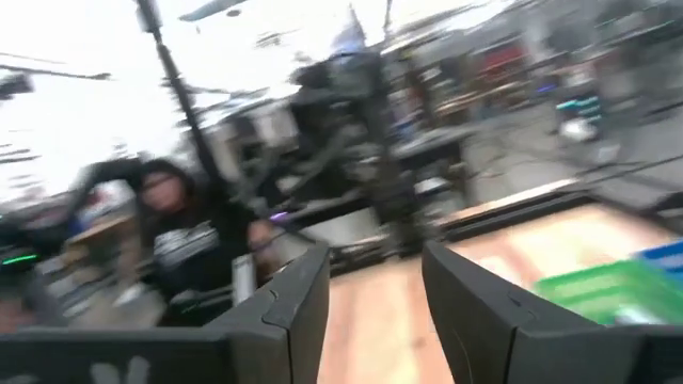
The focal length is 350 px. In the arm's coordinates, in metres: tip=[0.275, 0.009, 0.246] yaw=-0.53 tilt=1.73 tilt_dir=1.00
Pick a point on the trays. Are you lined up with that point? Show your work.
Trays: at (612, 290)
Spot straight below the gripper: below the image
Error right in the image ≈ 0.249 m
Error up in the image ≈ 0.266 m
Image right, in the arm's axes = (cos(yaw), sin(yaw)) = (cos(-0.53), sin(-0.53)) = (0.863, -0.506)
Image up, in the arm's axes = (-sin(yaw), cos(yaw)) = (0.506, 0.863)
Move = error right × image right + error up × image up = 0.249 × (0.863, -0.506) + 0.266 × (0.506, 0.863) = (0.349, 0.104) m
Target = tip + move = (0.275, 0.009) + (0.349, 0.104) = (0.624, 0.113) m
Length of the move = √(0.349² + 0.104²) = 0.364 m
Lined up (within 0.02 m)? 0.364 ≥ 0.02, so no
